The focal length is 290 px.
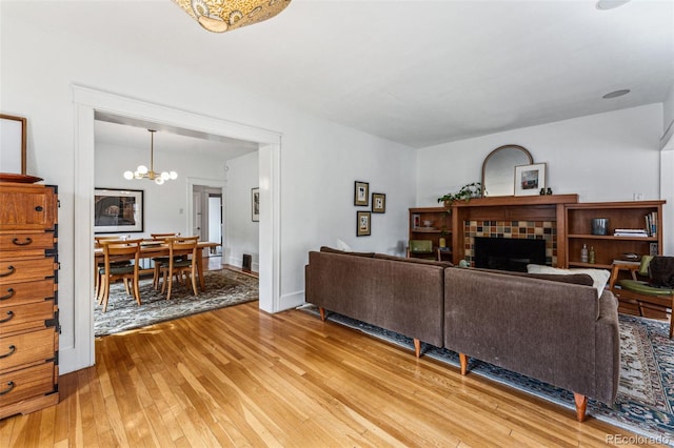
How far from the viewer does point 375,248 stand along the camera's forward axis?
520cm

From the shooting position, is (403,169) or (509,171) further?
(403,169)

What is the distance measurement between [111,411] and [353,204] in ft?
11.9

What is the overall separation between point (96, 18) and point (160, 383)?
2669 mm

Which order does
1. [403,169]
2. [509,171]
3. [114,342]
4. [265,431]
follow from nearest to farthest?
[265,431] → [114,342] → [509,171] → [403,169]

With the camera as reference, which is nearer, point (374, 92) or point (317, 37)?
point (317, 37)

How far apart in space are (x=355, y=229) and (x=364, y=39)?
2869mm

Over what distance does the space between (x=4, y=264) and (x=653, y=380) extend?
439cm

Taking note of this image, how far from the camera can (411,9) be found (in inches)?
78.7

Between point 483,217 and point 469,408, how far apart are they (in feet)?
13.0

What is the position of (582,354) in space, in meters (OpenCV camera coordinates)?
(1.43, 0.76, 1.71)

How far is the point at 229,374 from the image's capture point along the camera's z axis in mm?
2229

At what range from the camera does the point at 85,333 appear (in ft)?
7.58

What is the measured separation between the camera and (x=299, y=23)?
215 centimetres

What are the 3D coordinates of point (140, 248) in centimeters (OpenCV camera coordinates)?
(-267, 34, 400)

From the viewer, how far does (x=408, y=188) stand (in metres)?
5.84

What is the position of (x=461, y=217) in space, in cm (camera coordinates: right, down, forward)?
(220, -12, 520)

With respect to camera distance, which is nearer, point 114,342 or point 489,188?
point 114,342

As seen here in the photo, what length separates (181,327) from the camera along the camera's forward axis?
3.13m

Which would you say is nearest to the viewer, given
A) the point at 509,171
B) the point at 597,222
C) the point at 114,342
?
the point at 114,342

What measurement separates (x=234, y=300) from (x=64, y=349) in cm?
199

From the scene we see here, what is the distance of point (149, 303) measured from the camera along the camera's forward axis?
3.94 metres

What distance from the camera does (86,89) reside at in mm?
2328
